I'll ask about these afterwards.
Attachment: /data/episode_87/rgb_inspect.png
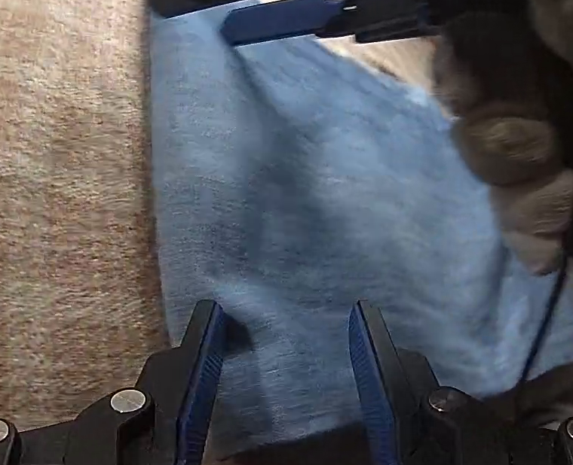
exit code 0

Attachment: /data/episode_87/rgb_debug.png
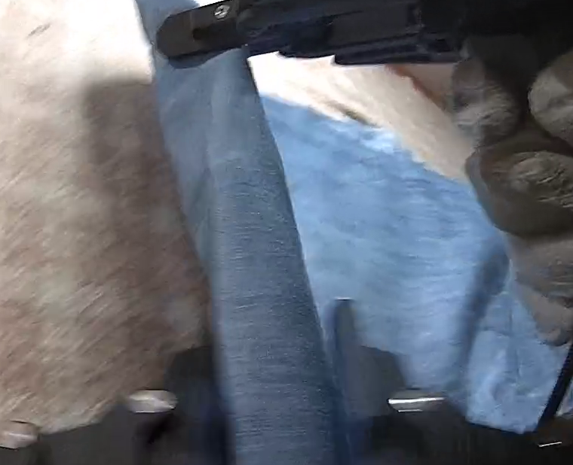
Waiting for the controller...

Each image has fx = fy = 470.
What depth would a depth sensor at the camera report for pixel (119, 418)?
75 mm
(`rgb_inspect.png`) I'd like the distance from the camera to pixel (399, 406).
80 mm
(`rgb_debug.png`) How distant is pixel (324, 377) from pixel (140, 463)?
47 mm
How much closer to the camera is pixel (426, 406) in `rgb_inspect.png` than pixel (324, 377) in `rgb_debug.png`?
23 mm
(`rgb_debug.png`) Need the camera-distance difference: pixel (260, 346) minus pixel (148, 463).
31 mm
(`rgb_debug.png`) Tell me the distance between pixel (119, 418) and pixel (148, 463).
11 mm
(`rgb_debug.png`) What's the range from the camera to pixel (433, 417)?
76 mm
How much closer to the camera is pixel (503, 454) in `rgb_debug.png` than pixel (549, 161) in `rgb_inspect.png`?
31 mm
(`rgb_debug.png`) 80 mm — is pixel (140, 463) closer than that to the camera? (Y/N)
Y
